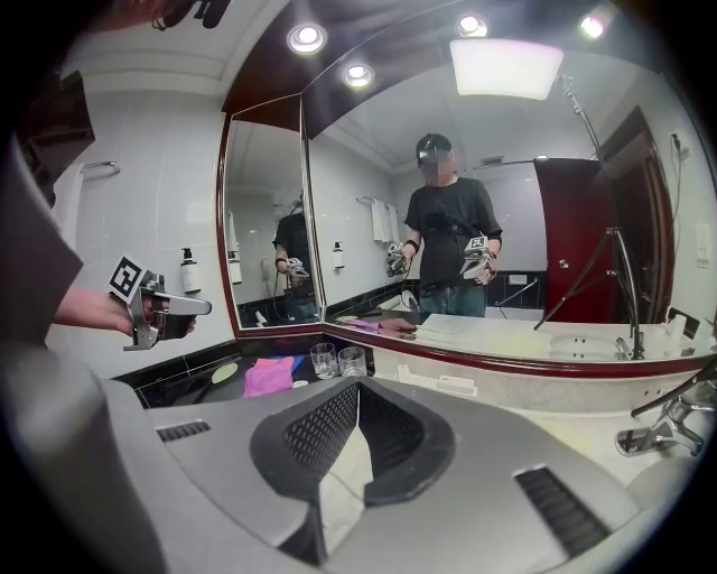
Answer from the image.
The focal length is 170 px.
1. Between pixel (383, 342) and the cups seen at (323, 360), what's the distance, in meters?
0.192 meters
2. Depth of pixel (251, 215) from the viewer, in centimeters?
155.1 centimeters
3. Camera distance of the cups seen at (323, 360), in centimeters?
48.1 centimeters
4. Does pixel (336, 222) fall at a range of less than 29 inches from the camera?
no
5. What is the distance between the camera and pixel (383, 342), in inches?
17.7 inches
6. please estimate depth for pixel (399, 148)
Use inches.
51.0 inches
